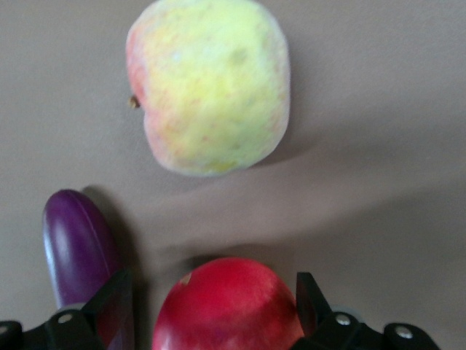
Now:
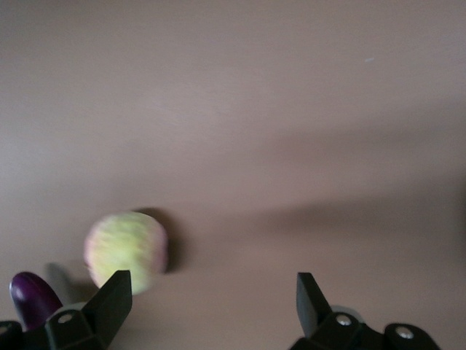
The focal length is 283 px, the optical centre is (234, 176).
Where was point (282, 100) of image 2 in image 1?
out of view
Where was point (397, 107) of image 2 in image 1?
out of view
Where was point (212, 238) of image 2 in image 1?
[364, 68]
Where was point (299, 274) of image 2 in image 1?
on the gripper
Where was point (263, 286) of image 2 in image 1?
out of view
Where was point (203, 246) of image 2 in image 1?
[345, 88]
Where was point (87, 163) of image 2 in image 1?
out of view
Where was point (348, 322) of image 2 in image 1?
on the gripper
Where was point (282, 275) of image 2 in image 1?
out of view
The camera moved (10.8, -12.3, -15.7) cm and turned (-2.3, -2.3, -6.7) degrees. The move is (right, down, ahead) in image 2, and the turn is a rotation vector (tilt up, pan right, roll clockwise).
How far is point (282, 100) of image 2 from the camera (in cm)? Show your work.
In image 1: out of view, so can't triangulate
Depth by eye ≈ 26.2 cm
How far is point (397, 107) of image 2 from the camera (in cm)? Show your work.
In image 1: out of view, so can't triangulate
Depth by eye ≈ 24.4 cm
